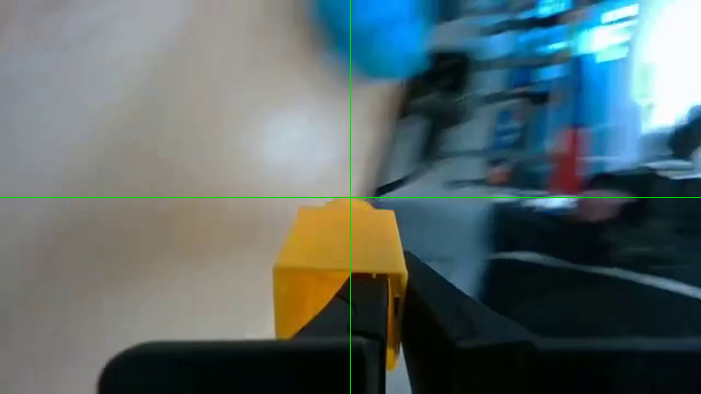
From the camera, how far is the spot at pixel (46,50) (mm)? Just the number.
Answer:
76
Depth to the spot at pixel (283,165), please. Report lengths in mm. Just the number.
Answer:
149
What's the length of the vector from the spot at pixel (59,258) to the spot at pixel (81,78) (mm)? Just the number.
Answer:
42
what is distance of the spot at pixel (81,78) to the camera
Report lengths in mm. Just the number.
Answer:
82
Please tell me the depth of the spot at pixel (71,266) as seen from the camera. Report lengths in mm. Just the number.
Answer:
84
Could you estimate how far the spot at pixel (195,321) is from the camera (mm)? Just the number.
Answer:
118
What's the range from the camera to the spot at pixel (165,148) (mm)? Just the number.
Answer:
102
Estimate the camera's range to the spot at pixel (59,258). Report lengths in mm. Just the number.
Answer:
82
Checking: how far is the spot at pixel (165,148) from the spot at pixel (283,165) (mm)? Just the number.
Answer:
53
